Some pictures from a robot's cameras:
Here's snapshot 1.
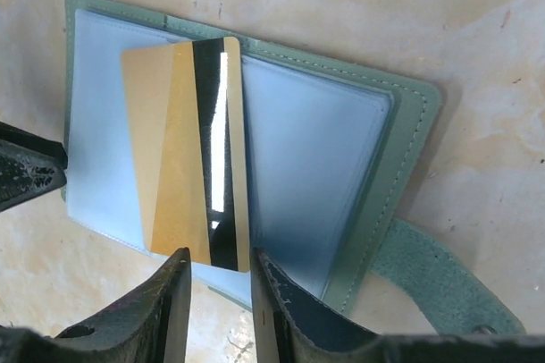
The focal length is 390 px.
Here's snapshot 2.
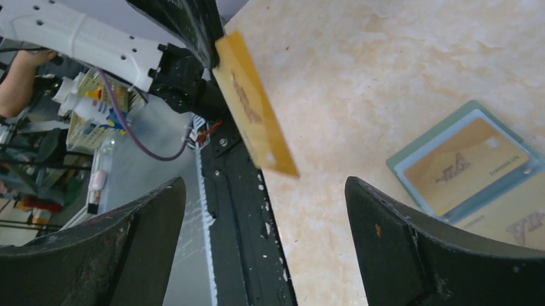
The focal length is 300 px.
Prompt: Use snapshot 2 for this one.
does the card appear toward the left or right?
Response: right

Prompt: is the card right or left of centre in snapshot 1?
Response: left

